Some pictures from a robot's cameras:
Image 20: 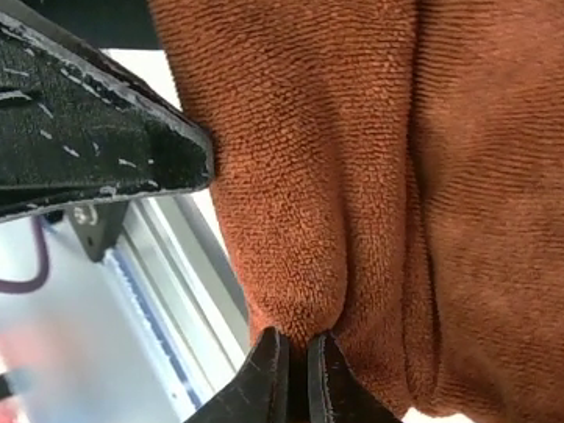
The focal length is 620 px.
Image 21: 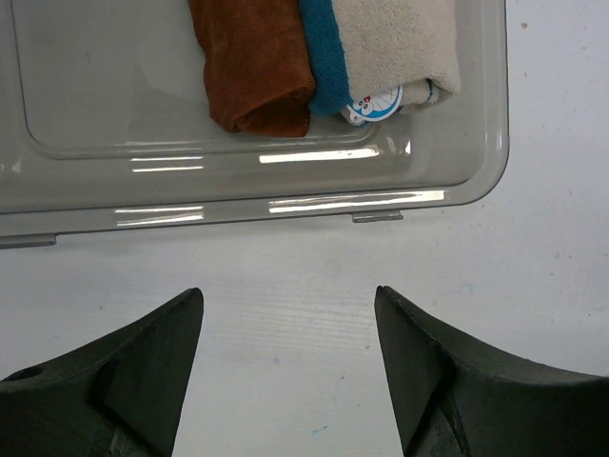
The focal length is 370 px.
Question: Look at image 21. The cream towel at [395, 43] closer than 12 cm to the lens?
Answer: No

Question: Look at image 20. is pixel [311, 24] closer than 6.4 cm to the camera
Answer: No

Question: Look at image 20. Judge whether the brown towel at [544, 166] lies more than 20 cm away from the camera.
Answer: No

